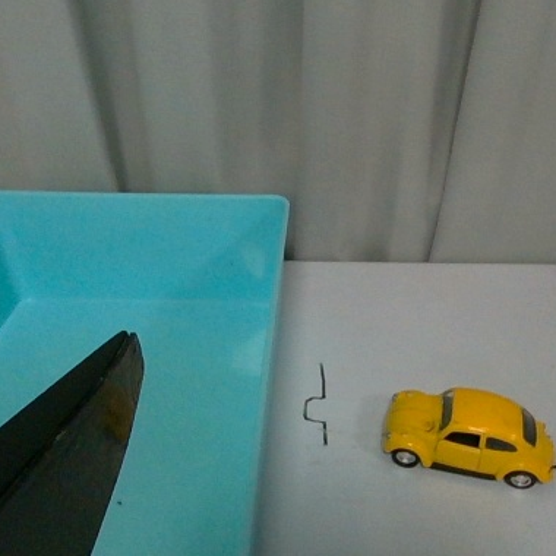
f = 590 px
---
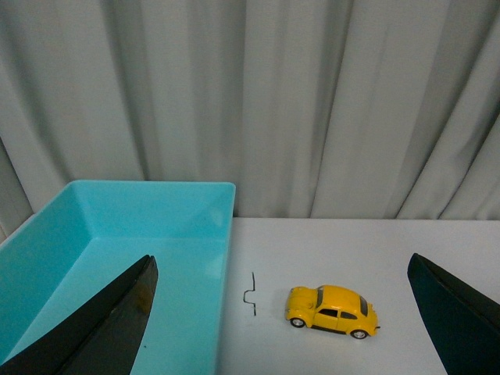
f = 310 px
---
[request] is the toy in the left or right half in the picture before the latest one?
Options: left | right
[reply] right
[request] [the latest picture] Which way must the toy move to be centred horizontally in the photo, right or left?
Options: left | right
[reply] left
